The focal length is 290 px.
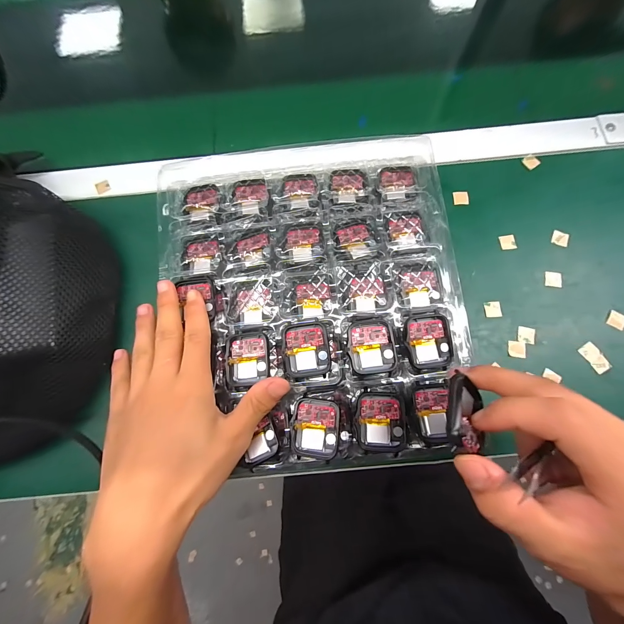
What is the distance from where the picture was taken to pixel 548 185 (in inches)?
12.25

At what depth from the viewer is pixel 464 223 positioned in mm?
300

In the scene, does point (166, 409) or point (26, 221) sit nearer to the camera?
point (166, 409)

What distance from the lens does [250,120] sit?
3.316 ft

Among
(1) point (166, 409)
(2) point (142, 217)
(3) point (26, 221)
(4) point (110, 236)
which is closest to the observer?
(1) point (166, 409)

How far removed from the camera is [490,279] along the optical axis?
0.286 meters

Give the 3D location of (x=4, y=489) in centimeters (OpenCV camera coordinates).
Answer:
(-29.3, 17.0, 27.3)

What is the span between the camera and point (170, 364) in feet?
0.725

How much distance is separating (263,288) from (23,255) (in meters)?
0.193

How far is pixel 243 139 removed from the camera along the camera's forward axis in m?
1.062

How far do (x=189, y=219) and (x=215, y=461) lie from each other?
0.713 ft

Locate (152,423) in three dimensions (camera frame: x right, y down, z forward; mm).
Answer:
(-108, 76, 194)

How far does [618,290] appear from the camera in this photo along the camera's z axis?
278 mm

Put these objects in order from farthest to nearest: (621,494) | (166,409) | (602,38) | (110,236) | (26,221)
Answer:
(602,38) > (110,236) > (26,221) > (166,409) > (621,494)

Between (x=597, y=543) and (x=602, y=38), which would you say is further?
(x=602, y=38)

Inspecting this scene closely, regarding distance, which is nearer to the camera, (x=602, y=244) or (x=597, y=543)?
(x=597, y=543)

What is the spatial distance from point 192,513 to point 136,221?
0.937 ft

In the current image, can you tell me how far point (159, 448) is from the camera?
18.5 cm

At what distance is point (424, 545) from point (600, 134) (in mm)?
500

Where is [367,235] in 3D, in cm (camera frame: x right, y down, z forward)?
(5.3, -7.3, 27.2)

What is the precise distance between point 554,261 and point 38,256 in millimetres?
476

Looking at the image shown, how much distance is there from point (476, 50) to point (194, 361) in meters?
0.844

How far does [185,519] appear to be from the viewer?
180 mm
